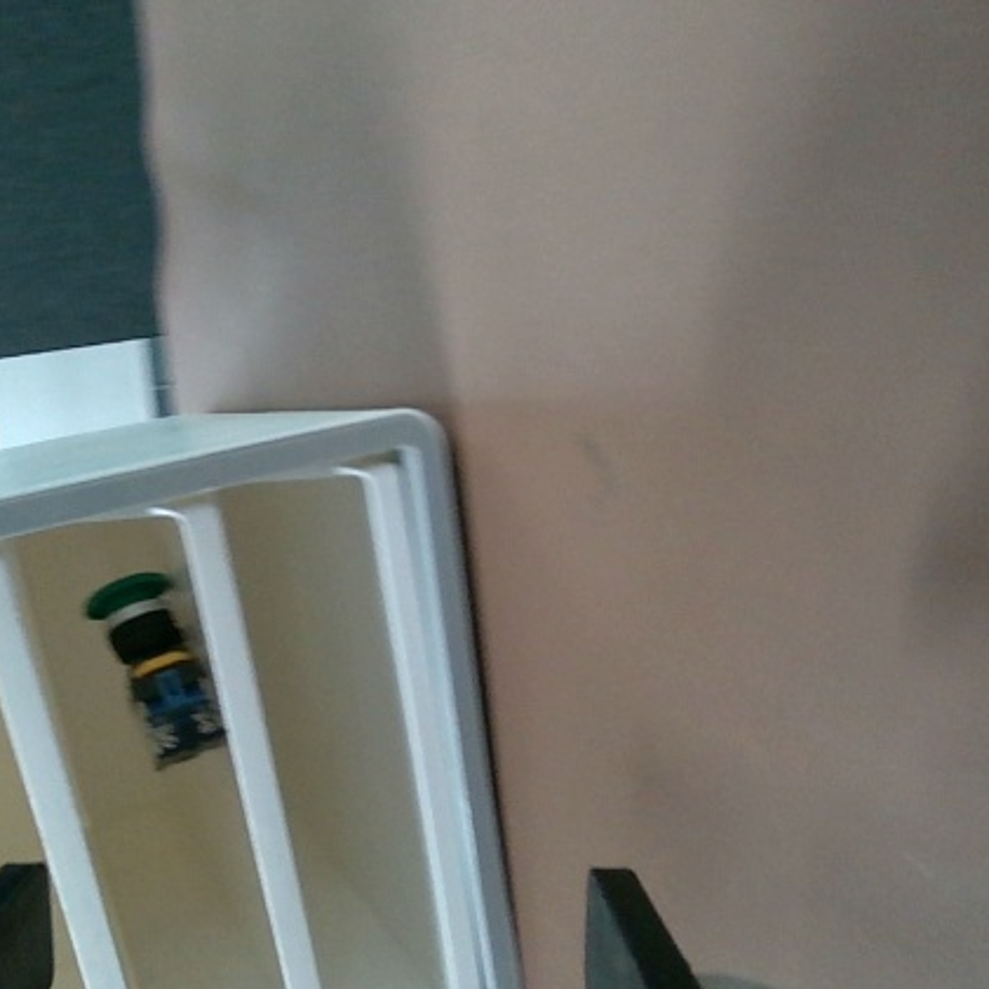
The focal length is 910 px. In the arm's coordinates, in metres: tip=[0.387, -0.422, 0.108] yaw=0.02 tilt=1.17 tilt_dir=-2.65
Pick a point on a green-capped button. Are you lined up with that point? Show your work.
Green-capped button: at (139, 616)
Spot straight below the gripper: (783, 729)
Offset right in the image ≈ -0.234 m
Offset up in the image ≈ -0.071 m, after correcting for the viewing angle (in raw pixels, the point is above the landing spot)
Image right, in the arm's axes = (cos(yaw), sin(yaw)) = (cos(0.02), sin(0.02)) = (1.000, 0.020)
Image up, in the arm's axes = (-sin(yaw), cos(yaw)) = (-0.020, 1.000)
Move = offset right × image right + offset up × image up = -0.234 × (1.000, 0.020) + (-0.071) × (-0.020, 1.000) = (-0.233, -0.076) m
New position = tip + move = (0.387, -0.422) + (-0.233, -0.076) = (0.154, -0.498) m
Length of the move = √((-0.233)² + (-0.076)²) = 0.245 m
Lined up (within 0.02 m)? 0.245 ≥ 0.02, so no
